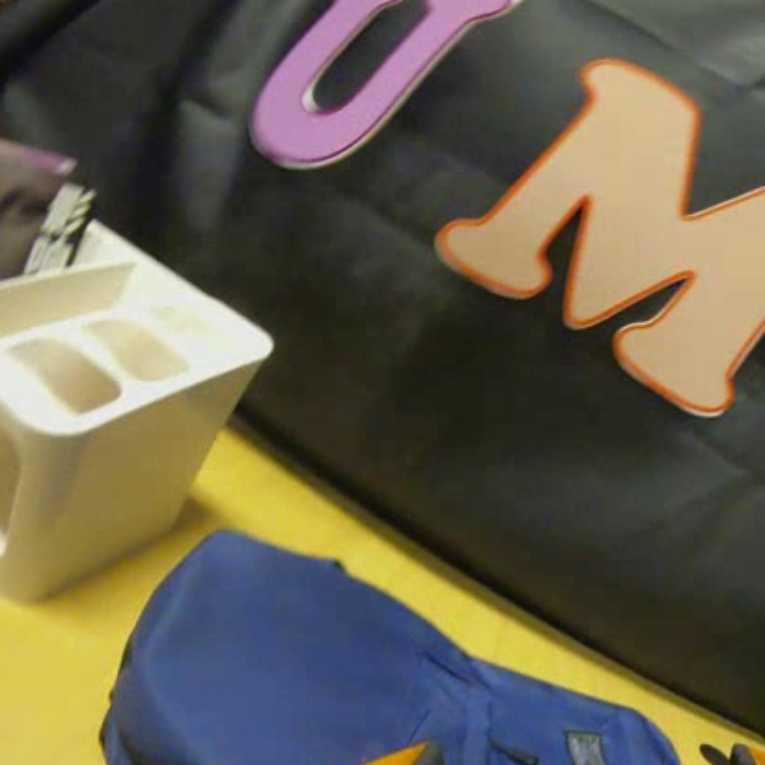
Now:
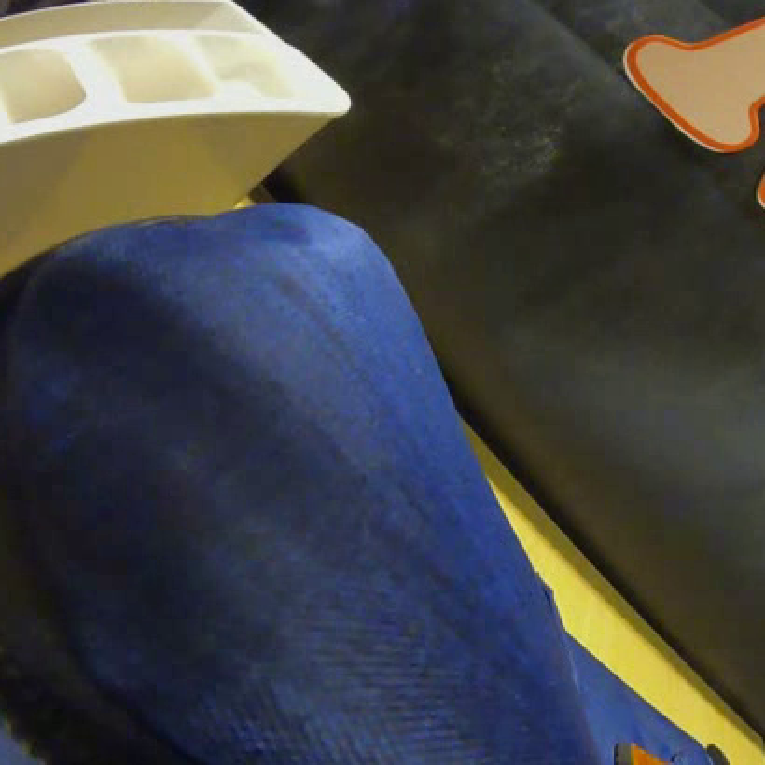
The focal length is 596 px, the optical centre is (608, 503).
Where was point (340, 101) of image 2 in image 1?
[265, 344]
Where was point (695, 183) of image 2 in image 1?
[520, 324]
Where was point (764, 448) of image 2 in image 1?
[645, 500]
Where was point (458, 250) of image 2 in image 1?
[371, 418]
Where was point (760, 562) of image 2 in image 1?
[682, 587]
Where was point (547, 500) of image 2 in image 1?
[502, 587]
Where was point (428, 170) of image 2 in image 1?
[329, 363]
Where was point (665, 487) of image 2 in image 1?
[584, 551]
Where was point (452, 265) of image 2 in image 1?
[371, 430]
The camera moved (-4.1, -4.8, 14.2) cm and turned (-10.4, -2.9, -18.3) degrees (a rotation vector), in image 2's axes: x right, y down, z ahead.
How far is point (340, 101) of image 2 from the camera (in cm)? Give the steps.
Match in image 1: (265, 344)
Lens distortion: too large to triangulate
Depth by eye ≈ 20.2 cm
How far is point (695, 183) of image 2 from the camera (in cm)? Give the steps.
Match in image 1: (520, 324)
Lens distortion: too large to triangulate
Depth by eye ≈ 37.1 cm
